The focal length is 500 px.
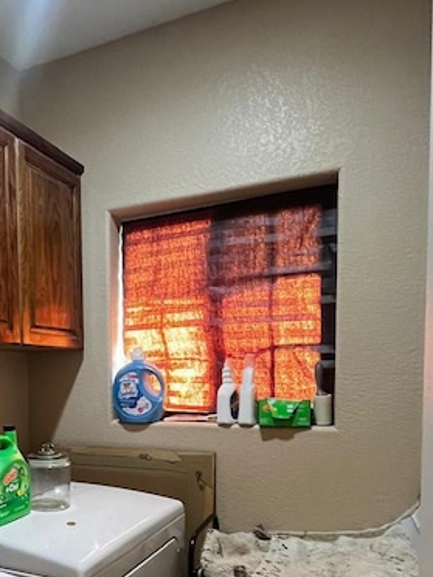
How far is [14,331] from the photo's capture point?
1.76m

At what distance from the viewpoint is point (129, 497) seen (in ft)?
5.63

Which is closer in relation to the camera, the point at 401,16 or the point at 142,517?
the point at 142,517

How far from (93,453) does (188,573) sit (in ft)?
2.15

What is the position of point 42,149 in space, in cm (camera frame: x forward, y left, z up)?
(207, 70, 52)

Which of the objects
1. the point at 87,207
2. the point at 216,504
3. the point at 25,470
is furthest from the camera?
the point at 87,207

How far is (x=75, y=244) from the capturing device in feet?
7.43

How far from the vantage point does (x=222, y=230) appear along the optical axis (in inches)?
91.3

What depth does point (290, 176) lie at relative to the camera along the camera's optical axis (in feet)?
7.08

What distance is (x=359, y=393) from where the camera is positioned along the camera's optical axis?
197 centimetres

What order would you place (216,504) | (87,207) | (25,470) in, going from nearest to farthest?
1. (25,470)
2. (216,504)
3. (87,207)

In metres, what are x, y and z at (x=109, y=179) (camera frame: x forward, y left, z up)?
(2.32, 0.49, 0.44)

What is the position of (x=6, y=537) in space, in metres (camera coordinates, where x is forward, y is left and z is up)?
(1.21, 0.58, -0.69)

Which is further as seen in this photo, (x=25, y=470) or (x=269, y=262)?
(x=269, y=262)

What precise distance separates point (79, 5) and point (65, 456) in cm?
175

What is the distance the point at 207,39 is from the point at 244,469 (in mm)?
1702

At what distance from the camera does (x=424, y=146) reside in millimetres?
2066

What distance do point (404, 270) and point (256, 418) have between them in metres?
0.73

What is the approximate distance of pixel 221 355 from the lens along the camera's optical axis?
223 cm

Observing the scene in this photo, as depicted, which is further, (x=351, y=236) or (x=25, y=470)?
(x=351, y=236)

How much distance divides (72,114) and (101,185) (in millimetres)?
365

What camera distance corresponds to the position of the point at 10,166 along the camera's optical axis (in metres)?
1.86

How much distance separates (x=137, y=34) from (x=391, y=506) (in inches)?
83.9
